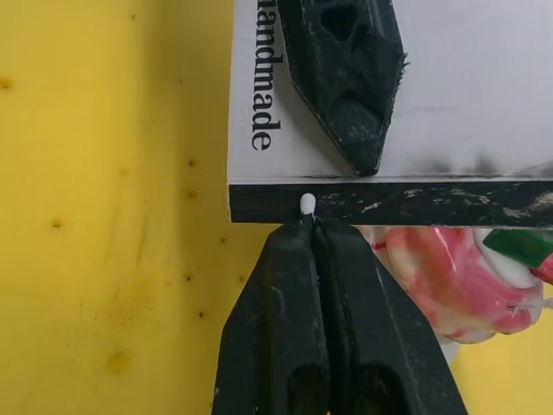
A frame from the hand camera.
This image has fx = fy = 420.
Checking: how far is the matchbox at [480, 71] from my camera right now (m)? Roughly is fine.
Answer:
0.10 m
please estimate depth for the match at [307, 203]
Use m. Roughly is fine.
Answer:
0.11 m
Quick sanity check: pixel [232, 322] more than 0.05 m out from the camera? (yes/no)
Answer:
yes
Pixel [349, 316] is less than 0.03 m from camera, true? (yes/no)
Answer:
no
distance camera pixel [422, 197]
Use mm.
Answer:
102 mm
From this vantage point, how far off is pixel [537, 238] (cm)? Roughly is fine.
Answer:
15 cm
